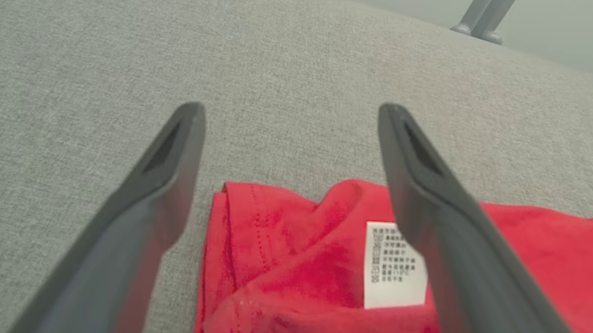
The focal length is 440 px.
the spot at x=364, y=215 depth estimate (mm):
199
the spot at x=111, y=124 depth value (mm):
232
the spot at x=278, y=99 distance to camera (mm):
278
the spot at x=573, y=237-to-spot at x=557, y=187 depth gap (mm):
40
camera depth of the spot at x=277, y=14 (mm):
352
estimated 3D distance, the spot at x=557, y=187 to the spot at x=277, y=14 (mm):
243
depth to the spot at x=268, y=143 (mm):
252
